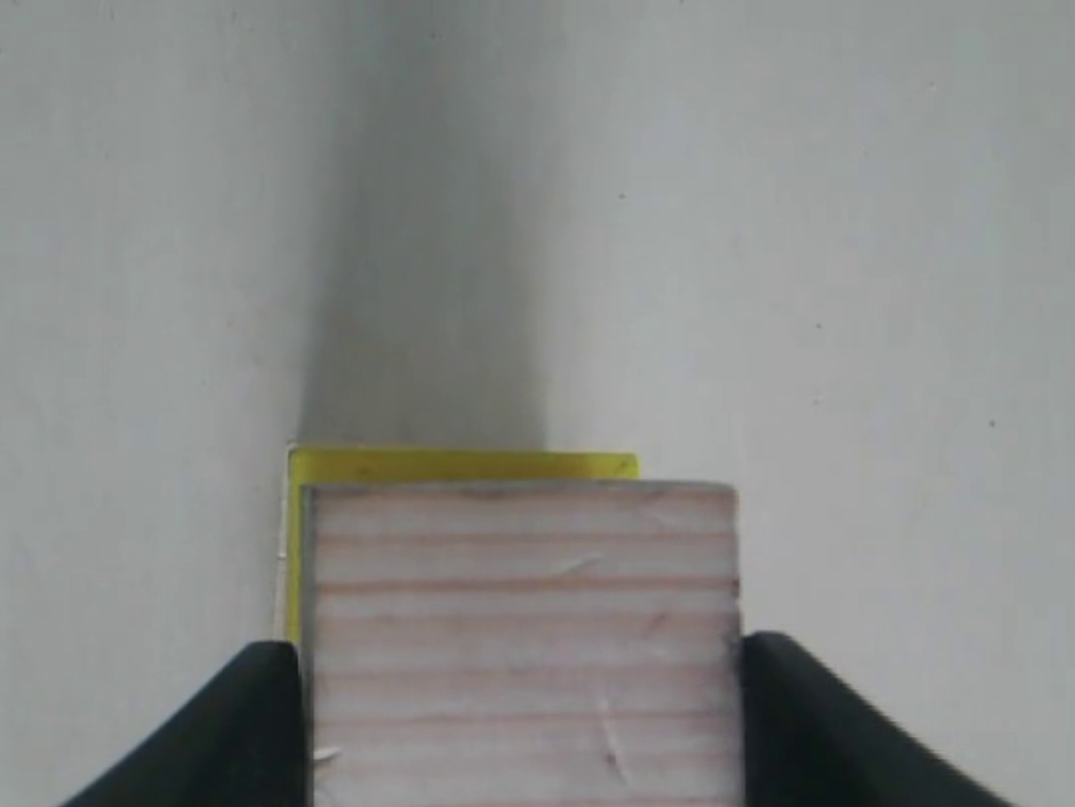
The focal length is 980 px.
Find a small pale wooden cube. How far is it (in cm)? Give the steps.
Location: (523, 684)
Edge pixels: (312, 719), (739, 704)
Span in the image = sqrt((739 - 312)^2 + (719 - 704)^2) = 427 px
Physical span ≈ 4.8 cm
Depth = focal length * physical span / span in the image = 980 * 4.8 / 427 = 11.0 cm
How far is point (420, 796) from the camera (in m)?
0.106
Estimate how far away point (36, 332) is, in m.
0.290
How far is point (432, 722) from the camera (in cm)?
10.7
